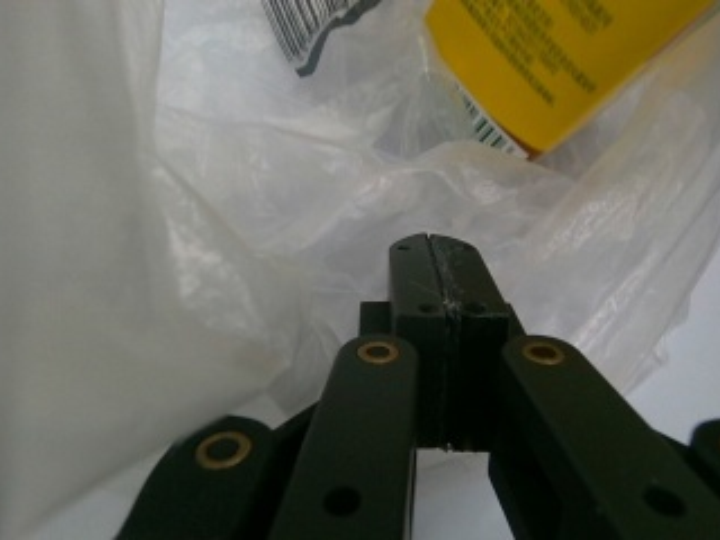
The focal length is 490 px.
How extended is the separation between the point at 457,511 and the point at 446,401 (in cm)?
3.3

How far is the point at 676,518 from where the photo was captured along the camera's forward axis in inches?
1.78

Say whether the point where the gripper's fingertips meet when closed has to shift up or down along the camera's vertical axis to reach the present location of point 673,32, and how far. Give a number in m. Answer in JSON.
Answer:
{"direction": "up", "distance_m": 0.041}

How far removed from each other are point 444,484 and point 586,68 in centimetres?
8.3

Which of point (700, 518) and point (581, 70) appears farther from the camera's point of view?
point (581, 70)

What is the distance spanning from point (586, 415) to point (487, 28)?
0.078 m

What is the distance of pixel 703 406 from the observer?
0.130 m

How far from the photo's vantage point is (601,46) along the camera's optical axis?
0.085m

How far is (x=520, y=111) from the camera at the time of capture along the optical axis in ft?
0.340

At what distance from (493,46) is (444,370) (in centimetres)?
6.7

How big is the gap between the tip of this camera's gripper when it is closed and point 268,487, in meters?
0.064

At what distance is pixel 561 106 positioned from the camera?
0.318 feet

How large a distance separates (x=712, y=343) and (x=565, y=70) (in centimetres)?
10.0

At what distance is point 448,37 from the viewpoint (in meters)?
0.107

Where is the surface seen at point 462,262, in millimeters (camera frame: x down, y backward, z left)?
(-2, -95, -20)

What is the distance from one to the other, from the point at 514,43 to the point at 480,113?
0.049 feet

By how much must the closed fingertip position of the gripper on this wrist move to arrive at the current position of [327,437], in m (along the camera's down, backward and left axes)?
(0.018, 0.054, 0.018)

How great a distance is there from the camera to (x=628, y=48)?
0.082m

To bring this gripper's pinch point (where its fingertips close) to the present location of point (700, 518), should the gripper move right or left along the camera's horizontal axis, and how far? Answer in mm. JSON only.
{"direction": "right", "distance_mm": 18}

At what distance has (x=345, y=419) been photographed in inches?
2.37

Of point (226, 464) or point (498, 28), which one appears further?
point (498, 28)

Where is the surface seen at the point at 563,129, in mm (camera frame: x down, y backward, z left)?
(-30, -100, -43)

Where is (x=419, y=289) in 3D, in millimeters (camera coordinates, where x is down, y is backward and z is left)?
(3, -87, -11)

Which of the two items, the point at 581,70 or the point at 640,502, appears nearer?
the point at 640,502

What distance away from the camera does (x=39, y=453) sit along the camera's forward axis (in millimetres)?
91
